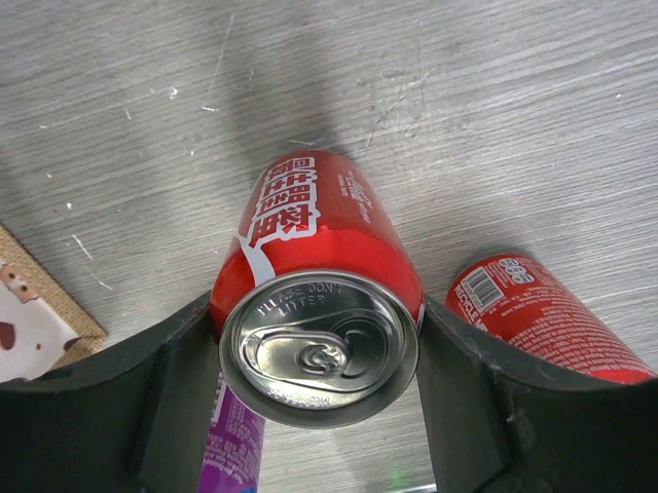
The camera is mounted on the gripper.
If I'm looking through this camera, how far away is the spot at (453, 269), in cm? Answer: 24.0 cm.
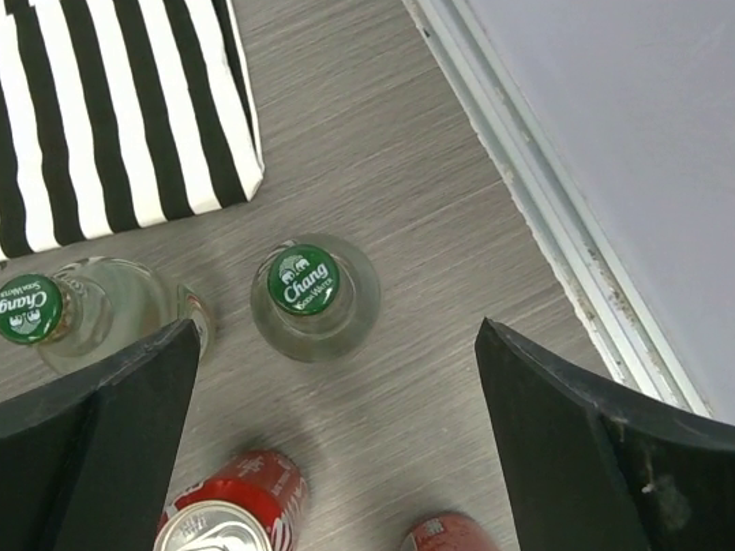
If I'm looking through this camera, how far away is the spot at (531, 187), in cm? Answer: 38.5 cm.
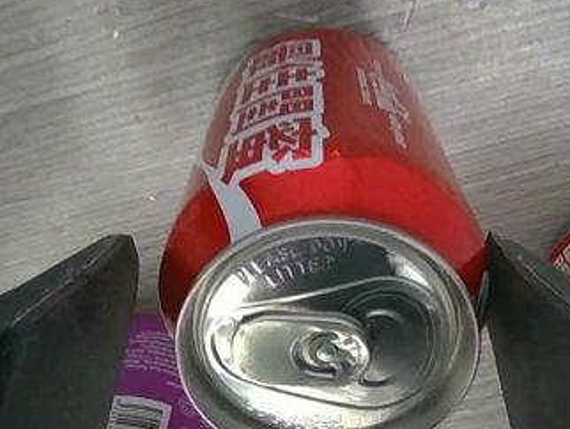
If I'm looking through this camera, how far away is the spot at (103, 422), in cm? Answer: 13.5 cm.
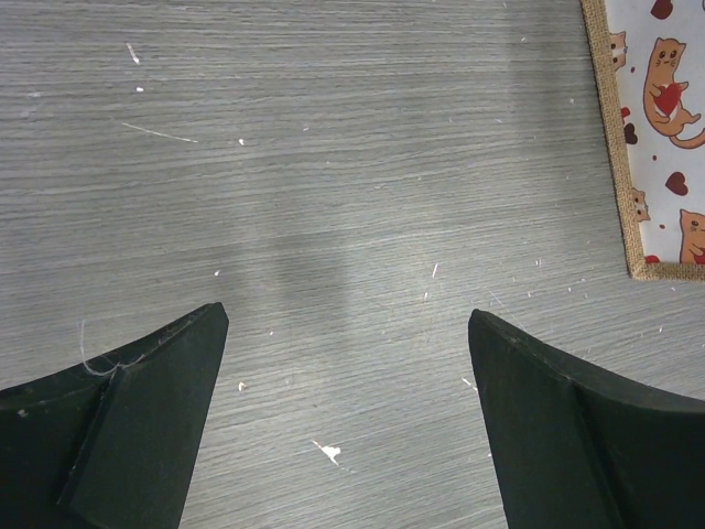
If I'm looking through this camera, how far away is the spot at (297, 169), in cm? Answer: 24.0 cm.
